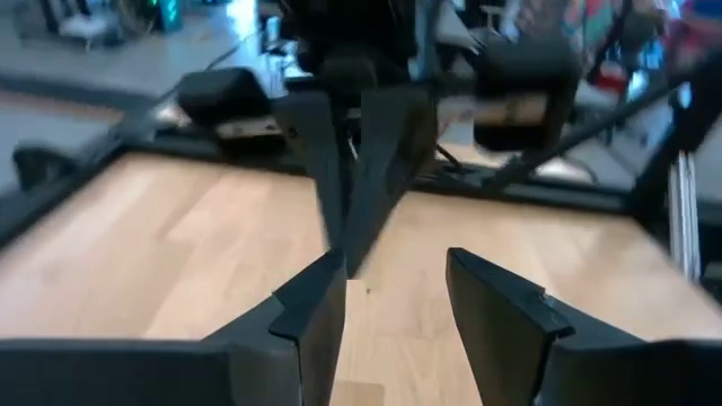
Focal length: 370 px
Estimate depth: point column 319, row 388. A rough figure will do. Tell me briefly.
Roughly 73 millimeters.

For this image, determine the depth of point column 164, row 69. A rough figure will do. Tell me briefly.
The camera is 3049 millimeters from point column 164, row 69.

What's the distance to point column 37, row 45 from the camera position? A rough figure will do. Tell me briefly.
Close to 3091 millimeters.

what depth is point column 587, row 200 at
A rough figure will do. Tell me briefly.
Its depth is about 519 millimeters.

